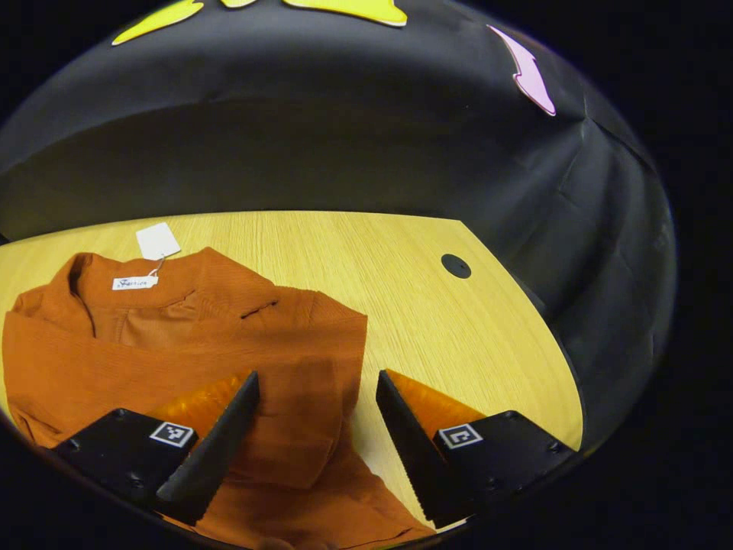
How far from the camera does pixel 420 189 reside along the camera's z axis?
0.375 m

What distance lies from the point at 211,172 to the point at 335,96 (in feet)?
0.573

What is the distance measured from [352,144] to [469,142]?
0.661 ft

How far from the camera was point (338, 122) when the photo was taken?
232 mm

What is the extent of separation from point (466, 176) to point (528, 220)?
0.799ft

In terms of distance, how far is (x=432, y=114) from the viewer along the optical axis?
0.256 metres

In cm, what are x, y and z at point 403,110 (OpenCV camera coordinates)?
(5.8, -23.3, 24.1)

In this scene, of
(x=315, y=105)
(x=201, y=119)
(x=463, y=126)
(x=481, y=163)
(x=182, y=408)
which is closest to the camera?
(x=182, y=408)

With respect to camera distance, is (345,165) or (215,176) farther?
(345,165)

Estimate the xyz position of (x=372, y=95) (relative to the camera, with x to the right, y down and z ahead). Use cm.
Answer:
(1.9, -23.5, 21.2)

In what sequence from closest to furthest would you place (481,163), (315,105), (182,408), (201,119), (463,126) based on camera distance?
(182,408) → (201,119) → (315,105) → (463,126) → (481,163)

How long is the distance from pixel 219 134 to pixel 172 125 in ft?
0.192

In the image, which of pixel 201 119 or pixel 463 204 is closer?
pixel 201 119

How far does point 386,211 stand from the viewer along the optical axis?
0.392 metres

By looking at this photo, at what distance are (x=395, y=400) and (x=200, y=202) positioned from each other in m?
0.316

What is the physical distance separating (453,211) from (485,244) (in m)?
0.146

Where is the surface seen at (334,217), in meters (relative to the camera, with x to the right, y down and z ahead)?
(-0.044, -0.092, 0.332)

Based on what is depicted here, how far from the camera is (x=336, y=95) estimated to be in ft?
0.657

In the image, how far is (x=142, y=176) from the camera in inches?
6.73

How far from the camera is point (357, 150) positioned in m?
0.275

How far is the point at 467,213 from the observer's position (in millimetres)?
452

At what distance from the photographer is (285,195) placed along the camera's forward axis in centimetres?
29.5
